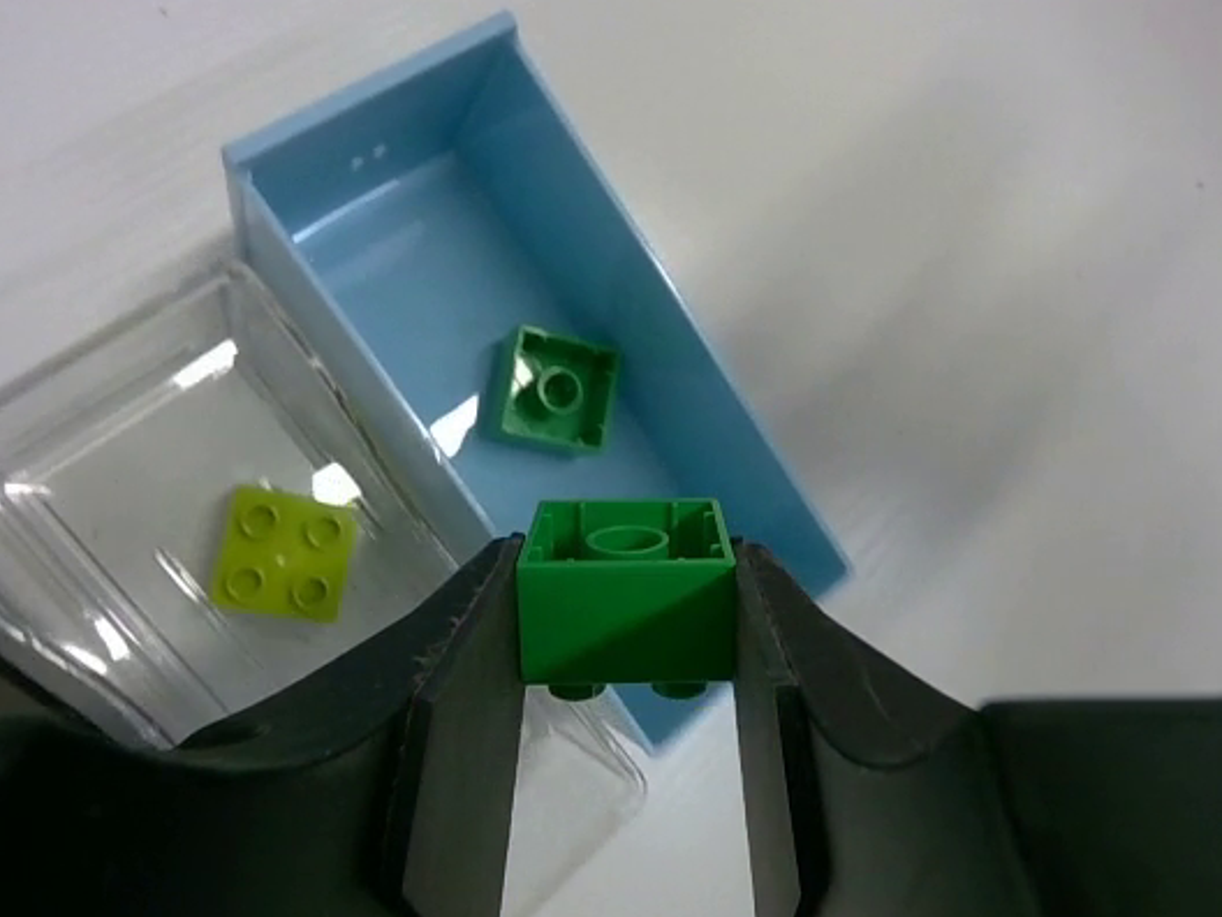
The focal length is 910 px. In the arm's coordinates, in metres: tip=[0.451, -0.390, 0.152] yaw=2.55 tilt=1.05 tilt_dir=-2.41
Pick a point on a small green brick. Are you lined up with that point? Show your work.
Small green brick: pixel (628, 575)
Where the gripper would land if it went straight down: (629, 560)
Error right in the picture ≈ -0.007 m
Error up in the picture ≈ -0.002 m
Picture right, in the arm's axes = (cos(yaw), sin(yaw)) = (cos(2.55), sin(2.55)) = (-0.830, 0.558)
Picture up, in the arm's axes = (-sin(yaw), cos(yaw)) = (-0.558, -0.830)
Move = error right × picture right + error up × picture up = -0.007 × (-0.830, 0.558) + (-0.002) × (-0.558, -0.830) = (0.007, -0.002) m
Goal = tip + move = (0.451, -0.390) + (0.007, -0.002) = (0.458, -0.392) m
Distance to move = √(0.007² + (-0.002)²) = 0.007 m
Lined up (within 0.02 m)? 0.007 < 0.02, so yes
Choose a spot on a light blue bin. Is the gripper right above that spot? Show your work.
Light blue bin: pixel (420, 274)
Where the gripper would land if it went straight down: (629, 560)
Error right in the picture ≈ -0.018 m
Error up in the picture ≈ 0.086 m
Picture right, in the arm's axes = (cos(yaw), sin(yaw)) = (cos(2.55), sin(2.55)) = (-0.830, 0.558)
Picture up, in the arm's axes = (-sin(yaw), cos(yaw)) = (-0.558, -0.830)
Move = error right × picture right + error up × picture up = -0.018 × (-0.830, 0.558) + 0.086 × (-0.558, -0.830) = (-0.033, -0.081) m
Goal = tip + move = (0.451, -0.390) + (-0.033, -0.081) = (0.418, -0.471) m
Distance to move = √((-0.033)² + (-0.081)²) = 0.087 m
Lined up (within 0.02 m)? 0.087 ≥ 0.02, so no
